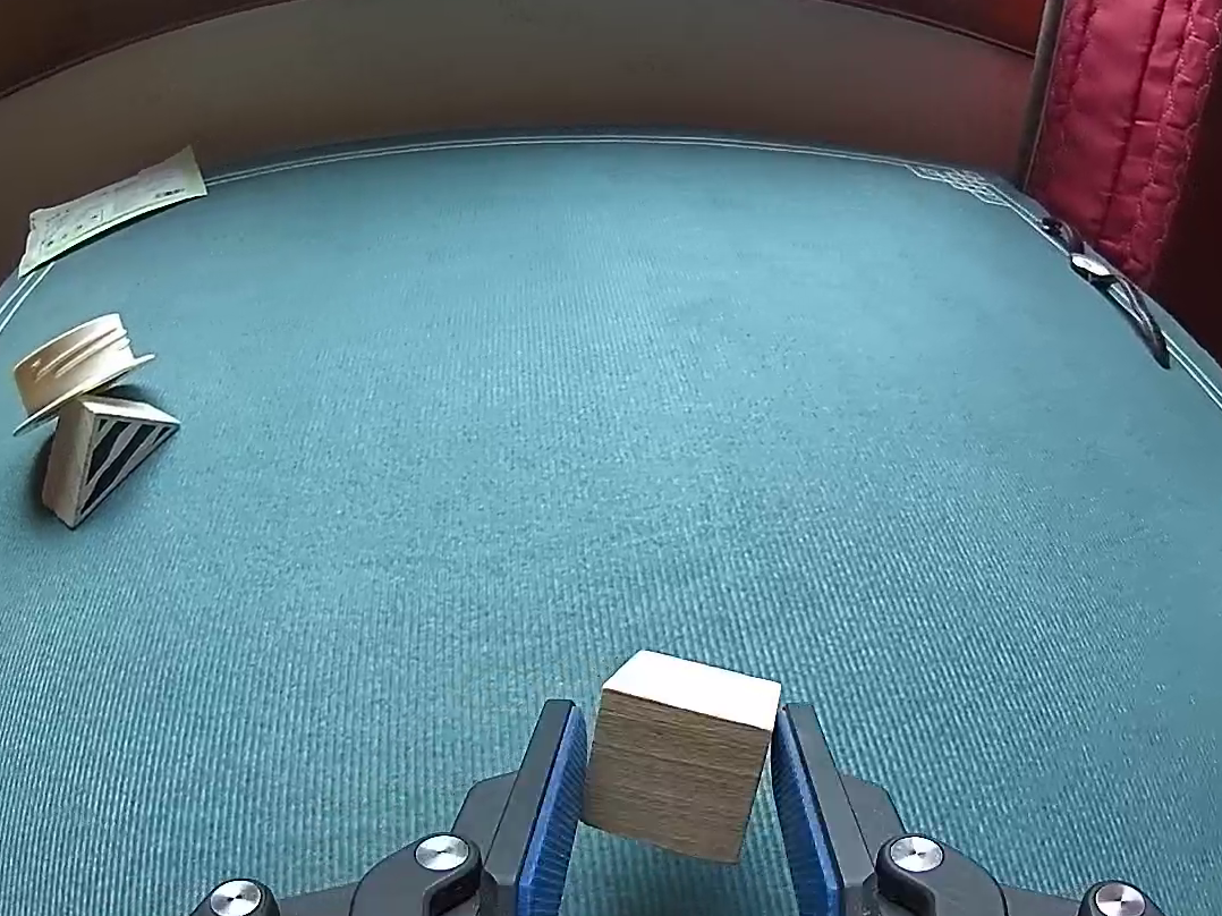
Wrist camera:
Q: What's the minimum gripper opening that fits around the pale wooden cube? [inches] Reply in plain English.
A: From the image, the width of the pale wooden cube is estimated at 1.2 inches.
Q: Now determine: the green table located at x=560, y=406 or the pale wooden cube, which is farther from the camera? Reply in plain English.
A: From the camera's viewpoint, the farther of the green table and the pale wooden cube is the green table.
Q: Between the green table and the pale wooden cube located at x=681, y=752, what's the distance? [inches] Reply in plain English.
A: A string stretched from the green table to the pale wooden cube would measure 5.9 inches.
